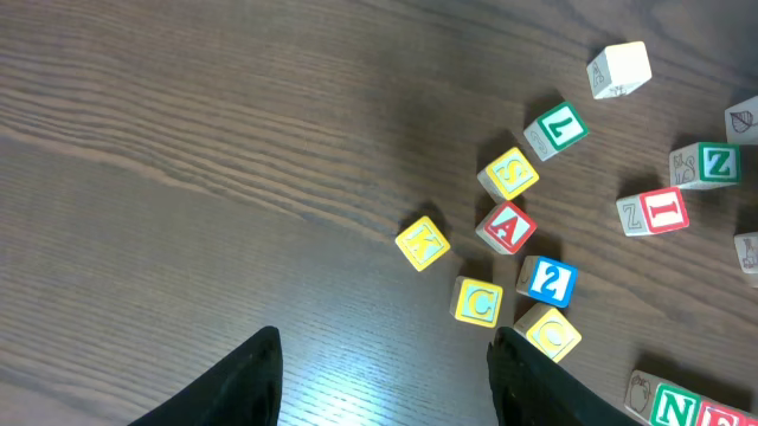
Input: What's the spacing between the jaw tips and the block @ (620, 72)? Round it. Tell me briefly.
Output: About 30 centimetres from the block @ (620, 72).
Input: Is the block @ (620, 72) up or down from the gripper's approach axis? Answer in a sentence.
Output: To aim directly at the block @ (620, 72), the end effector must shift, in its own frame, up.
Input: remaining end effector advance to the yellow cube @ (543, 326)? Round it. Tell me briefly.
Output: Approximately 14 centimetres.
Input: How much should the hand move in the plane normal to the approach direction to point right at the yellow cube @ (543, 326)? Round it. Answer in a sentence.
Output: Go 11 centimetres to the right and 12 centimetres down.
